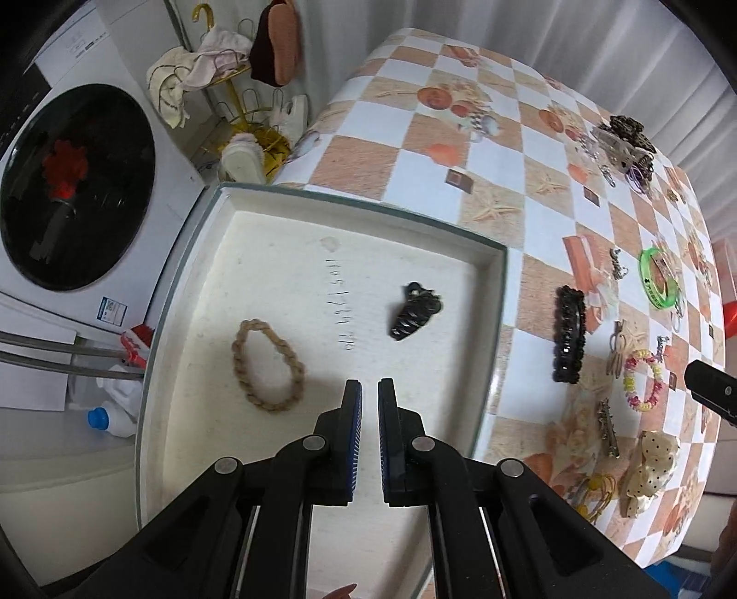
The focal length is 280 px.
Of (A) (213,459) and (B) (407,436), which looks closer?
(B) (407,436)

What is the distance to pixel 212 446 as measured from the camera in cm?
18.3

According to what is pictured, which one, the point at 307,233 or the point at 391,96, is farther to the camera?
the point at 391,96

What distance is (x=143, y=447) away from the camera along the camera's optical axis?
0.499 ft

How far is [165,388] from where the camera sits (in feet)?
0.587

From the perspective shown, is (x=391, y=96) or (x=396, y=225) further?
(x=391, y=96)

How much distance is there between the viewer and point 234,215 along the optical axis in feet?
0.729

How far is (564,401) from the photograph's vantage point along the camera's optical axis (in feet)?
0.694

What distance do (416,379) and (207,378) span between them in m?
0.164

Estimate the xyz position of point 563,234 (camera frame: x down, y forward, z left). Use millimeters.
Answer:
(-88, 250, -210)

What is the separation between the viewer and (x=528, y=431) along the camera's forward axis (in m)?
0.205

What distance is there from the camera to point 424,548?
0.547ft

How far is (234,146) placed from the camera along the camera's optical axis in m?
0.613

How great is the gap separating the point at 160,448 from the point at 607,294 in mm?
468

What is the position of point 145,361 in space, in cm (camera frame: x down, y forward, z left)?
(11.1, 51.6, 54.2)

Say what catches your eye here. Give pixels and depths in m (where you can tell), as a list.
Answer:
- white tray (500, 295): 0.191 m
- dotted bow (652, 465)
- beige braided band (267, 364)
- washing machine (73, 184)
- wire rack (237, 107)

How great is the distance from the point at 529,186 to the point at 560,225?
5.6cm

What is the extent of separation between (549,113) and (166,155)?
94.7cm
